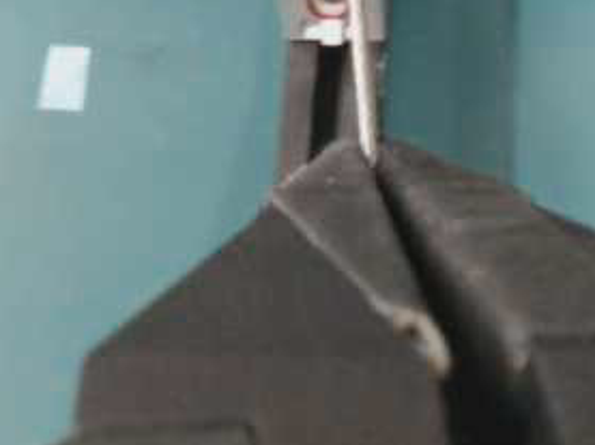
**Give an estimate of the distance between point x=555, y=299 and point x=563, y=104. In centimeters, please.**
Around 22.4 cm.

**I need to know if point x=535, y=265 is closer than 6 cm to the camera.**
No.

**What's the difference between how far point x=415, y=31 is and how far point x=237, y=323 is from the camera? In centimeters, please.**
Around 23.5 cm.

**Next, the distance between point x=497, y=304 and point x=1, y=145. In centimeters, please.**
Around 24.3 cm.

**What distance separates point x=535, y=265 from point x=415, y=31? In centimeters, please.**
Around 22.9 cm.

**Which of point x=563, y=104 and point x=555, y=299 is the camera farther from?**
Point x=563, y=104.

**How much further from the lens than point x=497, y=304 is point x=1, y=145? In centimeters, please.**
Around 22.7 cm.

